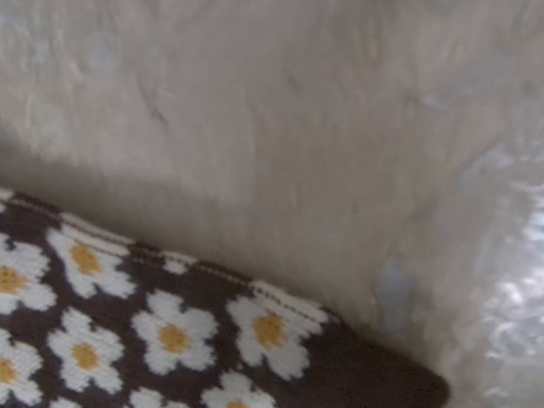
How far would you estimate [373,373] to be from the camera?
0.306 ft

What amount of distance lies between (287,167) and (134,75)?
0.033 m

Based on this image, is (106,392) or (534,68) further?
(106,392)

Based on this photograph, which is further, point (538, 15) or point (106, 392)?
point (106, 392)

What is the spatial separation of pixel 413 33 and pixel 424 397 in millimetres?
65

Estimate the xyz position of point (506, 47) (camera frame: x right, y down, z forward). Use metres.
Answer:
(0.039, -0.023, 0.081)

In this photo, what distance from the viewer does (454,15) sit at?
0.081 metres

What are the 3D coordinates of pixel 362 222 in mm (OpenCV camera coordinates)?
(18, 4, 92)

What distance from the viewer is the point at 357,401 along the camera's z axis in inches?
3.73

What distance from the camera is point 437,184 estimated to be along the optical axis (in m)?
0.088

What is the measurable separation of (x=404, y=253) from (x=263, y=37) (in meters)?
0.046

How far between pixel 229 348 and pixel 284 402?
0.054 feet

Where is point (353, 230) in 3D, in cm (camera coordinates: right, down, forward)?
(1.6, 0.5, 9.3)

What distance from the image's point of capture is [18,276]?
0.338 feet

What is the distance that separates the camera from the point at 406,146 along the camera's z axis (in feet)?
0.287

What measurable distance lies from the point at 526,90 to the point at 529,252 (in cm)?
2.7

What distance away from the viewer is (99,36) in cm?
9.5

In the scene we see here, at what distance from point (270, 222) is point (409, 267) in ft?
0.095

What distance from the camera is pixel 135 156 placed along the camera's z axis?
3.91 inches

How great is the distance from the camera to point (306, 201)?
3.69 inches
